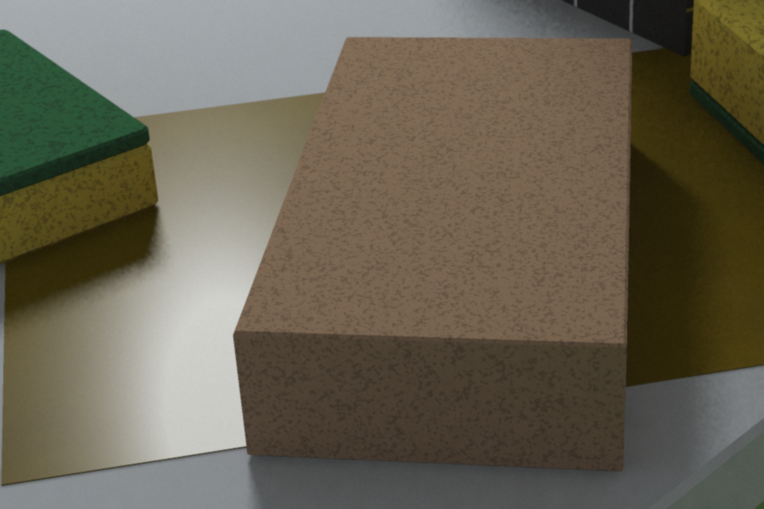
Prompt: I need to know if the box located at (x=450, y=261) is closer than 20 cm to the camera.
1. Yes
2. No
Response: 2. No

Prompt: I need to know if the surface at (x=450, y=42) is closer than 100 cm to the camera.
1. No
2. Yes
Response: 2. Yes

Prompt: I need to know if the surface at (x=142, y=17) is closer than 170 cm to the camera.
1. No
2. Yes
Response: 2. Yes

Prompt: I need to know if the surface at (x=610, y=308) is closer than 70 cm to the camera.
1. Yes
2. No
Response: 1. Yes

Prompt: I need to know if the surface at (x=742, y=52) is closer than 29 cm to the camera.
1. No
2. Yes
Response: 1. No

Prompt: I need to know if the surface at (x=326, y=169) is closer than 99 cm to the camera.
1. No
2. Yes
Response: 2. Yes

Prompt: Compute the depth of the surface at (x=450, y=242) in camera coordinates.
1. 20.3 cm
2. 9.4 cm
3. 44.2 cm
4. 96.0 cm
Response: 3. 44.2 cm

